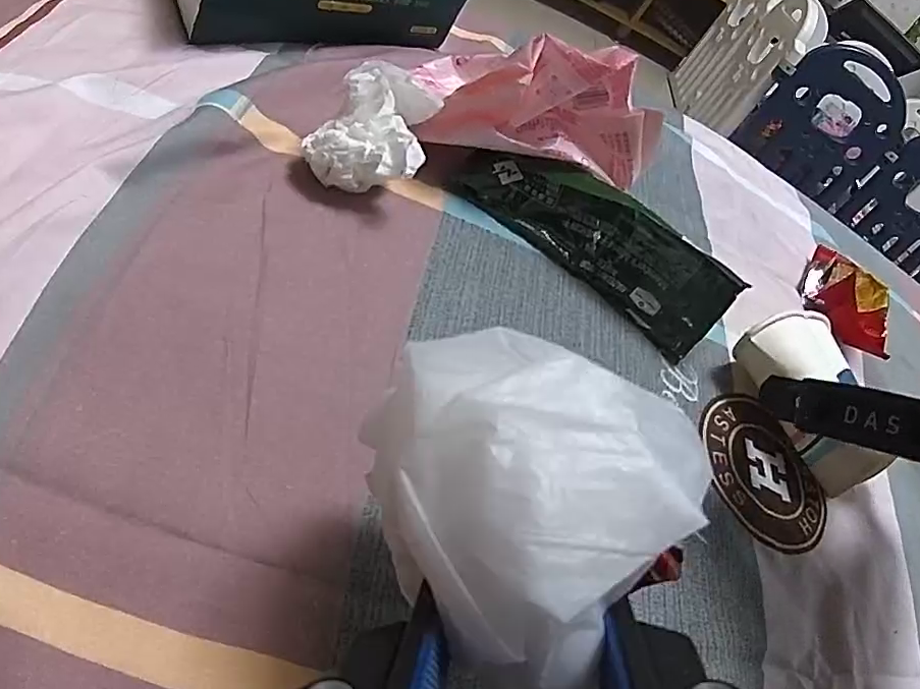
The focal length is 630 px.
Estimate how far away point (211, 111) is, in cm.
21.3
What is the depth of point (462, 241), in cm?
25.6
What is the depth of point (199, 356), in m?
0.174
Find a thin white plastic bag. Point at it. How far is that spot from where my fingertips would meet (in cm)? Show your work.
Where the fingertips would meet: pixel (519, 587), depth ≈ 13.1 cm
Thin white plastic bag: pixel (536, 472), depth ≈ 9.3 cm
Forward = object depth - fingertip depth = 9.3 - 13.1 = -3.8 cm
Right of the fingertips ≈ 0.3 cm
Down from the fingertips ≈ -2.8 cm
Distance = √(forward² + right² + down²) = √((-3.8)² + 0.3² + (-2.8)²) = 4.7 cm
